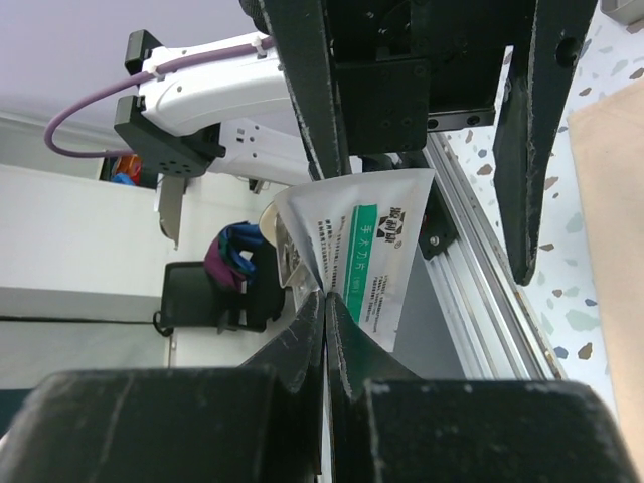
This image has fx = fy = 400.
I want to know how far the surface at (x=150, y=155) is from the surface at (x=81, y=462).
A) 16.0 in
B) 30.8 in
A) 16.0 in
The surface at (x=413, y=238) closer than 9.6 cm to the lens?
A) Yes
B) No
B) No
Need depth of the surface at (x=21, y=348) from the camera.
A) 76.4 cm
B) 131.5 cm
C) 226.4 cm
C) 226.4 cm
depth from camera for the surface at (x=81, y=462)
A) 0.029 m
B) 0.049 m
A) 0.029 m
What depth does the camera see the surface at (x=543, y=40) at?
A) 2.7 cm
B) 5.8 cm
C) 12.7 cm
C) 12.7 cm
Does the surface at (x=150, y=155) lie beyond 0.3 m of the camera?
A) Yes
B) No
A) Yes
